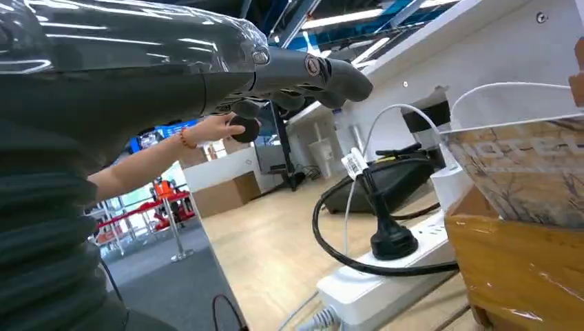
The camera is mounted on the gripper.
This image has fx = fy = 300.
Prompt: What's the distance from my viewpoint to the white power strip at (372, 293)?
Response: 20.8 cm

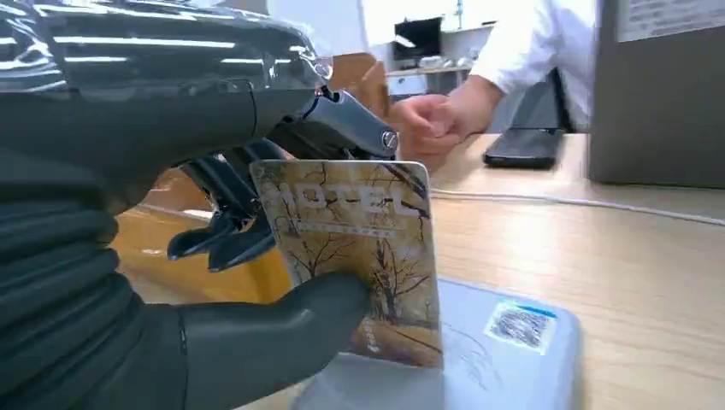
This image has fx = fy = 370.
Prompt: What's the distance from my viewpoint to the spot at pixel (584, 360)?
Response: 15.4 cm

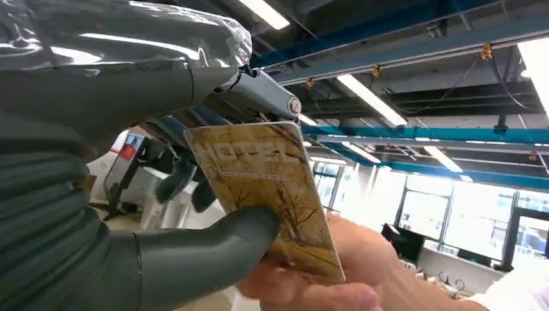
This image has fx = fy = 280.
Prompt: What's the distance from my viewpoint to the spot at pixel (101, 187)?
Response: 147.8 cm

